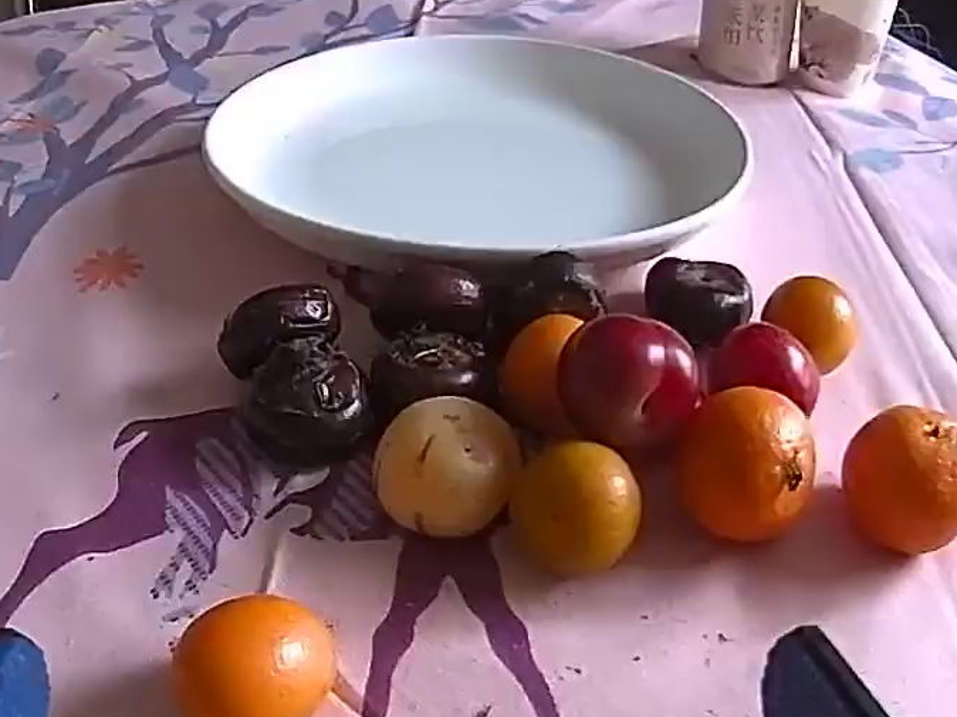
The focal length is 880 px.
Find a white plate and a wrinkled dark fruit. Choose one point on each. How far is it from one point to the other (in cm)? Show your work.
White plate: pixel (457, 149), depth ≈ 42.9 cm
Wrinkled dark fruit: pixel (276, 315), depth ≈ 28.2 cm
Gap across the image ≈ 12.0 cm
Depth gap = 42.9 - 28.2 = 14.7 cm
Distance = √(gap across the image² + depth gap²) = √(12.0² + 14.7²) = 19.0 cm
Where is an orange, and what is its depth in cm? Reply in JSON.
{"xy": [750, 450], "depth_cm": 22.4}
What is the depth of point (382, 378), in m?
0.28
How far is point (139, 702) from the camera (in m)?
0.21
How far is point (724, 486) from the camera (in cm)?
22.7
